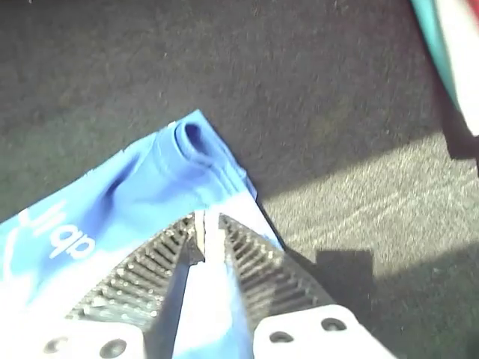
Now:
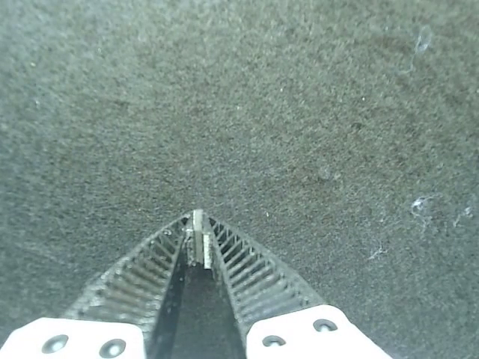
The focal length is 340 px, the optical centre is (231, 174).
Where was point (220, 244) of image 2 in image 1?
on the gripper
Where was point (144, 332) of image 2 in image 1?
on the gripper
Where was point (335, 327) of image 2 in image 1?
on the gripper
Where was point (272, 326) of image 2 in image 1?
on the gripper
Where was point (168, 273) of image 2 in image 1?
on the gripper
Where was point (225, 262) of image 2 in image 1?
on the gripper
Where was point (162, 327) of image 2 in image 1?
on the gripper
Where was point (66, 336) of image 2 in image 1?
on the gripper
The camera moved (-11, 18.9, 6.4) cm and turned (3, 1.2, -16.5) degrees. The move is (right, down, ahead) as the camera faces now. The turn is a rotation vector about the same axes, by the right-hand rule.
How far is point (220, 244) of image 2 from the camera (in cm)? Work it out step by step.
In image 1: it moves with the camera, so can't triangulate
Estimated depth ~ 11.6 cm
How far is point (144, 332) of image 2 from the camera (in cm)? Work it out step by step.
In image 1: it moves with the camera, so can't triangulate
Estimated depth ~ 7.7 cm
